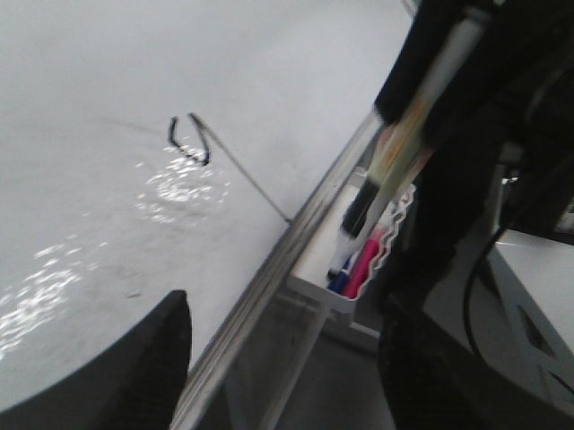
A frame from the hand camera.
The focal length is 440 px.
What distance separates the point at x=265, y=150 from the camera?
33.8 centimeters from the camera.
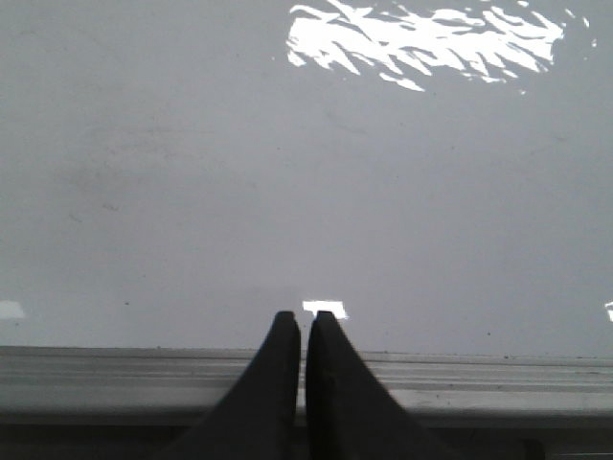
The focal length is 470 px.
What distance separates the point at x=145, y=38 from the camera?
17.0 centimeters from the camera.
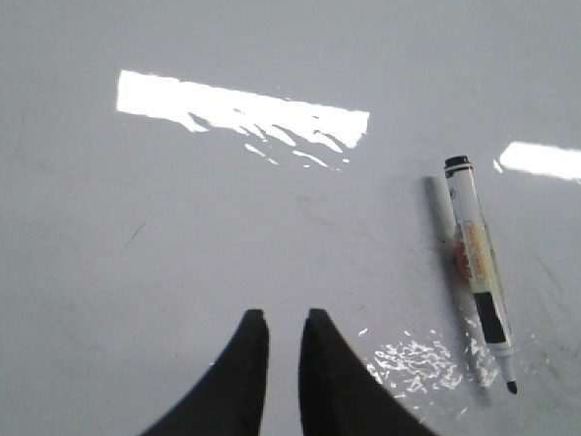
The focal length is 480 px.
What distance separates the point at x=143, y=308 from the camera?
22.5 centimeters from the camera.
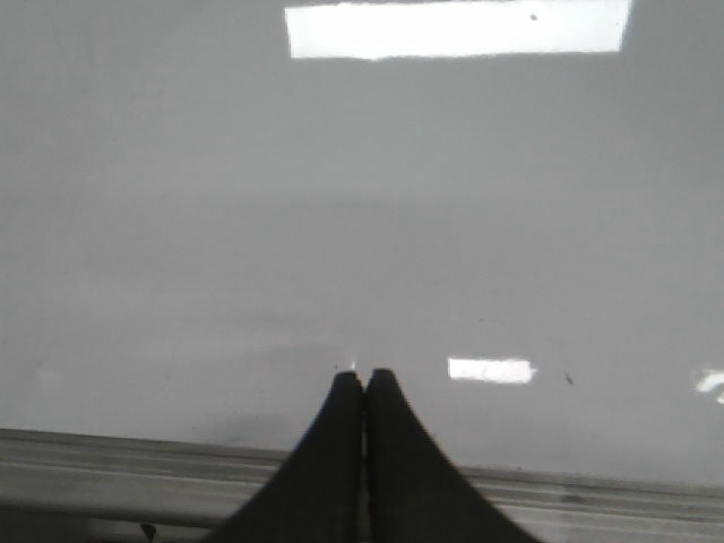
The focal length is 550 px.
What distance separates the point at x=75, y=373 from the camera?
17.0 centimeters from the camera.
